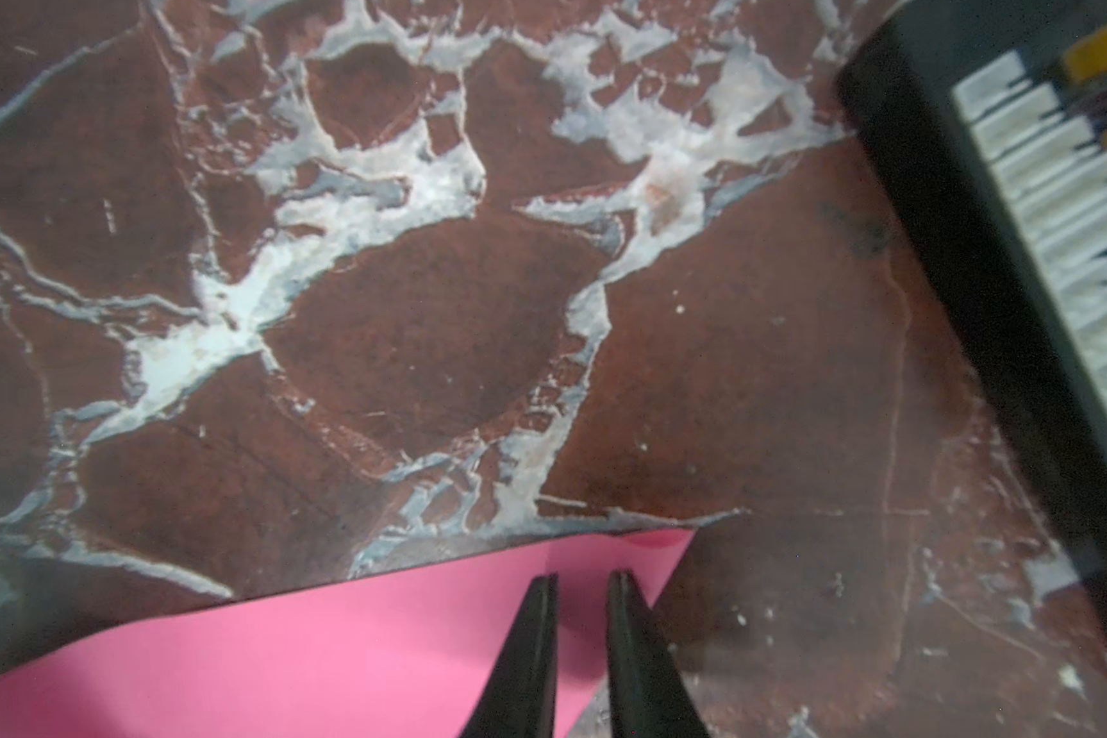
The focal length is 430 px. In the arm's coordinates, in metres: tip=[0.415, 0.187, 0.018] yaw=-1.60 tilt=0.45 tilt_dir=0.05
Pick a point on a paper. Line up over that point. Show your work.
Paper: pixel (354, 660)
Where the gripper would land: (583, 592)
Offset right in the picture: about -0.055 m
Offset up in the picture: about -0.018 m
Picture right, in the arm's axes = (cos(yaw), sin(yaw)) = (cos(-1.60), sin(-1.60)) = (-0.029, -1.000)
Picture up, in the arm's axes = (-sin(yaw), cos(yaw)) = (1.000, -0.029)
Move = offset right * picture right + offset up * picture up = -0.055 * (-0.029, -1.000) + (-0.018) * (1.000, -0.029) = (-0.016, 0.056) m
Target = tip + move = (0.415, 0.187) + (-0.016, 0.056) = (0.399, 0.243) m
Distance to move = sqrt((-0.016)^2 + 0.056^2) = 0.058 m
Lined up to begin with (within 0.02 m)? 0.058 >= 0.02, so no
